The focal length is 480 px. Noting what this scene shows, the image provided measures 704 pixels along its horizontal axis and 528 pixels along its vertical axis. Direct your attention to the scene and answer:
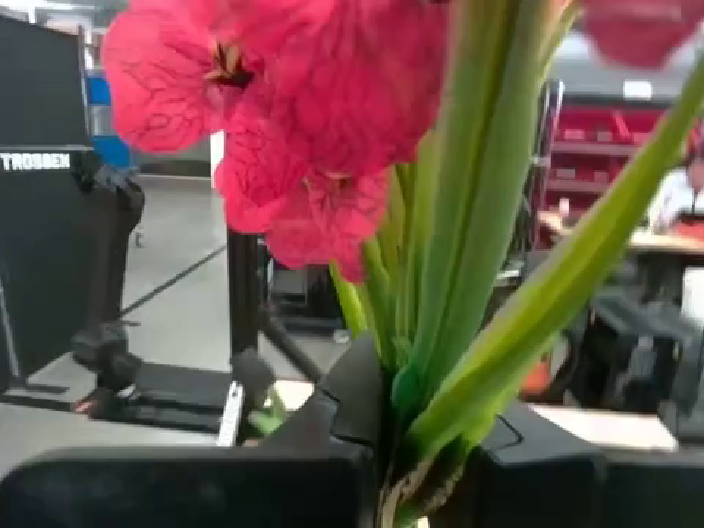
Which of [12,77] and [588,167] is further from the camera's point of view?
[588,167]

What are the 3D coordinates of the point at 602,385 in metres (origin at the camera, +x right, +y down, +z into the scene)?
(1.210, 0.585, 2.264)

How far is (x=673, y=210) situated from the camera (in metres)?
3.001

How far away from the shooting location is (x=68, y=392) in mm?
2403

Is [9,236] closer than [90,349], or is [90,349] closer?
[90,349]

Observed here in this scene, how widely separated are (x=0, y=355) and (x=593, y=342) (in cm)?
294.7

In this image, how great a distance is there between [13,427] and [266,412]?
2.264 m

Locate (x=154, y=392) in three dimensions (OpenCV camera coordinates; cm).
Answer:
(-36.4, 23.7, 87.1)

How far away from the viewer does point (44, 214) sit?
252.5 centimetres

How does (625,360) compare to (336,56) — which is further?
(625,360)

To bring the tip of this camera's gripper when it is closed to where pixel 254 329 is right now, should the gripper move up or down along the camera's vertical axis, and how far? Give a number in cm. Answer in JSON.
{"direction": "down", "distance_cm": 8.2}

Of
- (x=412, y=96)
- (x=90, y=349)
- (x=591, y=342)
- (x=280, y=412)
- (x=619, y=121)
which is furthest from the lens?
(x=619, y=121)

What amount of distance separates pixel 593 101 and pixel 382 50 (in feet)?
15.334

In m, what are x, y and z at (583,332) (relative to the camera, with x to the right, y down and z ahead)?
(1.202, 0.355, 2.443)

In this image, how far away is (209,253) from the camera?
15.006 feet

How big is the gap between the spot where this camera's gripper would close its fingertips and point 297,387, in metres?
0.870

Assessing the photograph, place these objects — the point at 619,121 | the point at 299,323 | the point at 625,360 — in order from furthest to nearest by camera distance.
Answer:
the point at 619,121, the point at 299,323, the point at 625,360

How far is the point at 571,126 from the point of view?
13.309ft

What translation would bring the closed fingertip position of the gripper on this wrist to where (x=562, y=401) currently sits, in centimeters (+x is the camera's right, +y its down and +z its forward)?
(106.2, 68.0, 228.1)

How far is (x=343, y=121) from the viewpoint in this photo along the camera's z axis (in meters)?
0.077

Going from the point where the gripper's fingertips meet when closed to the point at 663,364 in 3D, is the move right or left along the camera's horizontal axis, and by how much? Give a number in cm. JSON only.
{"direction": "right", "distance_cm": 138.4}

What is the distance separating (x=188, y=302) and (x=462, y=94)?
3697 mm

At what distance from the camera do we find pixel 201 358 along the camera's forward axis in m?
2.759

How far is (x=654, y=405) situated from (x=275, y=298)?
211.8cm

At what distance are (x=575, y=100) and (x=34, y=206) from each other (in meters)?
4.089

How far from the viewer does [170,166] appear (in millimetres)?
6410

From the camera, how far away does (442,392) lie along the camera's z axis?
7.5cm
